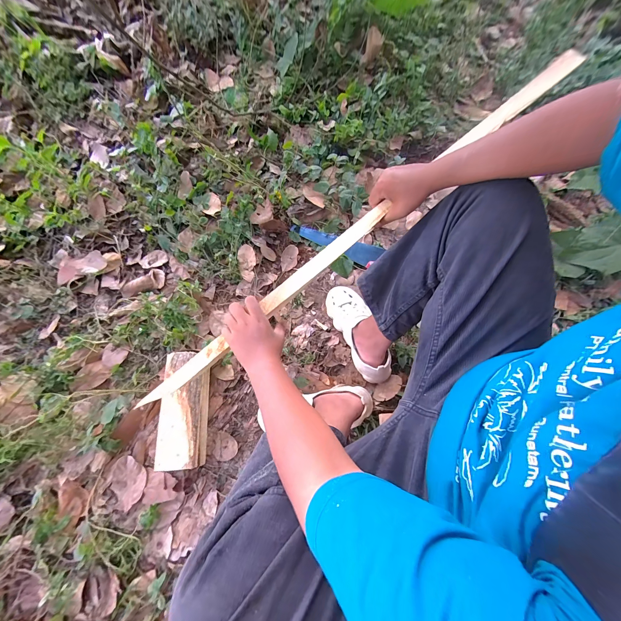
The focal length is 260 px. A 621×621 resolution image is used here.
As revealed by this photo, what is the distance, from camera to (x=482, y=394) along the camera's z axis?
1.007ft

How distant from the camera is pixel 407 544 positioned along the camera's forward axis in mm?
173

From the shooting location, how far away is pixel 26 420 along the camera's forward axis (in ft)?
1.98

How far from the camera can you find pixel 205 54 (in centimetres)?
113.8

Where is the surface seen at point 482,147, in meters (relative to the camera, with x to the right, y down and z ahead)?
(0.250, -0.237, 0.382)

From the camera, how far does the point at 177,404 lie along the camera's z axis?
2.082 ft

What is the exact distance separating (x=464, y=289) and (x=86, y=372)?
0.89m

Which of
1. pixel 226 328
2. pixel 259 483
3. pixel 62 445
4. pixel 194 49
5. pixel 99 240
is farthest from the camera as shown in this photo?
pixel 194 49

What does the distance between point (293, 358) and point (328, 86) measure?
1.07 metres

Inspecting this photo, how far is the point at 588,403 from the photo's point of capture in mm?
200

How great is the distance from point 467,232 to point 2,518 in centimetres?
112.0

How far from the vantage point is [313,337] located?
74.1 centimetres

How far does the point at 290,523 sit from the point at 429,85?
1491 millimetres

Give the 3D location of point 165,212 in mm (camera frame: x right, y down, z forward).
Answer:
(-457, -309, 833)

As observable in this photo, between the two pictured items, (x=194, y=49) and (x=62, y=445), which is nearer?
(x=62, y=445)

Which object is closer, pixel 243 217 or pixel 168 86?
pixel 243 217

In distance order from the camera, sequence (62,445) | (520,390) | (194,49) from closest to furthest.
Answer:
(520,390) < (62,445) < (194,49)

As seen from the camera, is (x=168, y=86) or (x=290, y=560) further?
(x=168, y=86)

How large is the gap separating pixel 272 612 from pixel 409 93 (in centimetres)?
145.0

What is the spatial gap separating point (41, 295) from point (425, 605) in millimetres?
1120

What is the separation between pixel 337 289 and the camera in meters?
0.76

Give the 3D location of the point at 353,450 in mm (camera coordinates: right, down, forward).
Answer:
(63, 205, 386)

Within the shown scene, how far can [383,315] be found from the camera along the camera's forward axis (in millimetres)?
592
